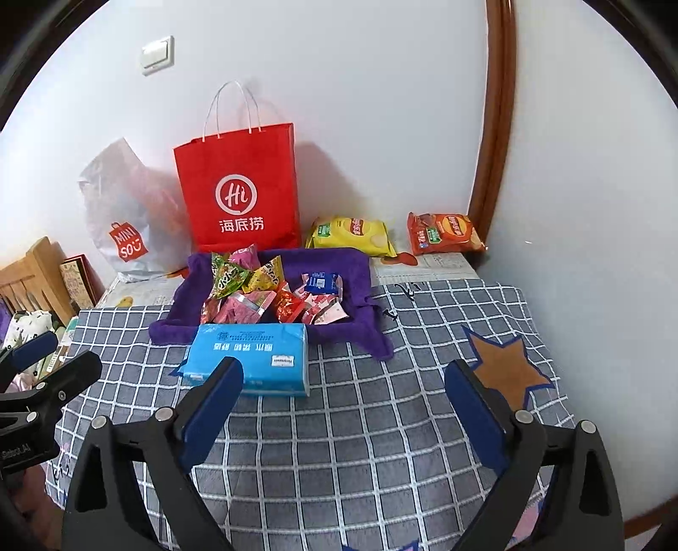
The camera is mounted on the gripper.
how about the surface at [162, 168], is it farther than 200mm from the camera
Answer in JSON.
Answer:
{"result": true}
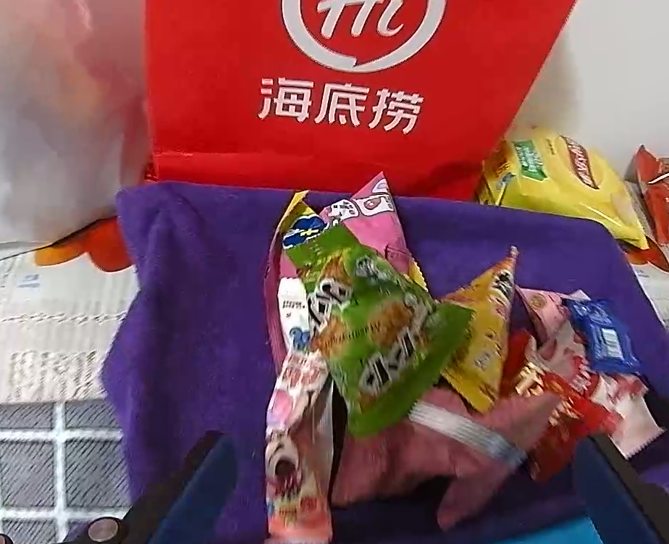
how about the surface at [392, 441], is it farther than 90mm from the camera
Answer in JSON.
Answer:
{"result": true}
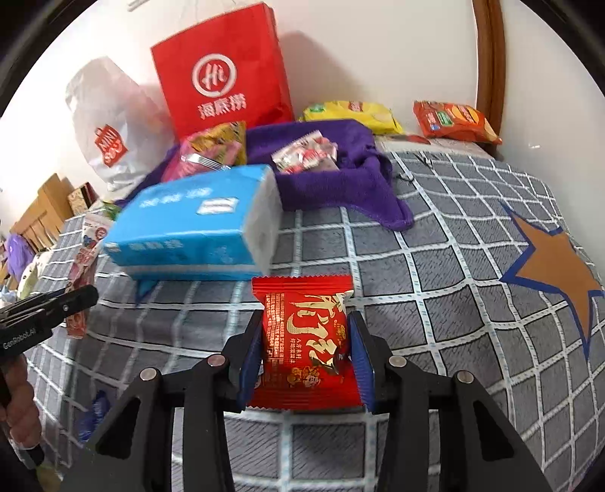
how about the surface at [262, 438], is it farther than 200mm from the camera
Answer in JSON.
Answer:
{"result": false}
